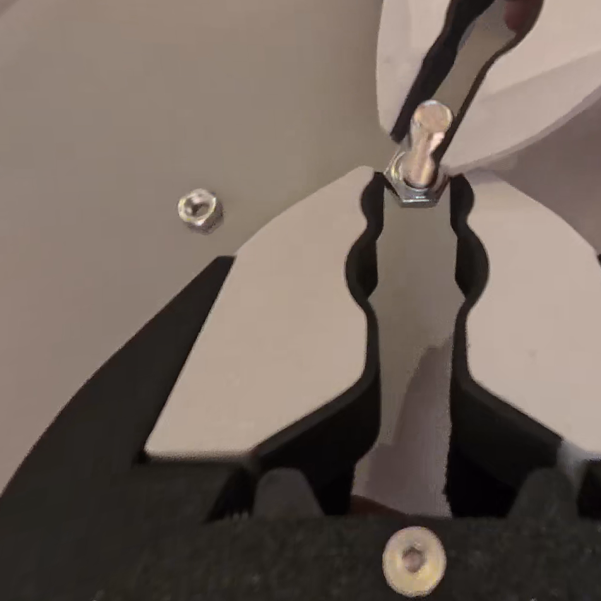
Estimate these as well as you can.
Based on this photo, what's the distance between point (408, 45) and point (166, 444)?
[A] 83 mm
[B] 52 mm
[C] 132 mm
A

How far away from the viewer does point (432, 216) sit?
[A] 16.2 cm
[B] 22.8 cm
B

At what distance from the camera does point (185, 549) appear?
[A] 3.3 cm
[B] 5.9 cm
B

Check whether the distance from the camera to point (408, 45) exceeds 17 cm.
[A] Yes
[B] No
B

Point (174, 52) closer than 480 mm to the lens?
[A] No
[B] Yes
B

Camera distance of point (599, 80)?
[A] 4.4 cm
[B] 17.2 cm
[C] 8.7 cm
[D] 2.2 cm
C

